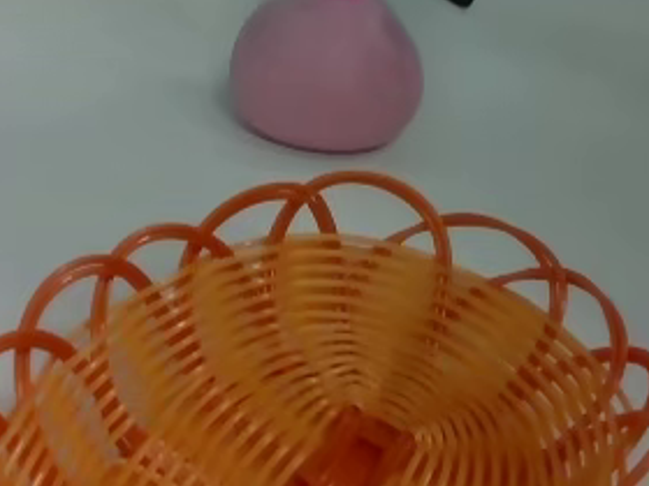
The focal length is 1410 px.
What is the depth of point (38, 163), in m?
0.416
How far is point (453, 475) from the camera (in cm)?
30.1
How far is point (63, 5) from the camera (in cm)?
52.3
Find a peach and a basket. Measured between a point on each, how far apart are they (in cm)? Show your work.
Peach: pixel (327, 68), depth ≈ 42.8 cm
Basket: pixel (191, 440), depth ≈ 29.3 cm
Offset in the image plane ≈ 9.1 cm
Depth offset = 42.8 − 29.3 = 13.5 cm
Straight-line distance = √(offset in the image plane² + depth offset²) = √(9.1² + 13.5²) = 16.3 cm
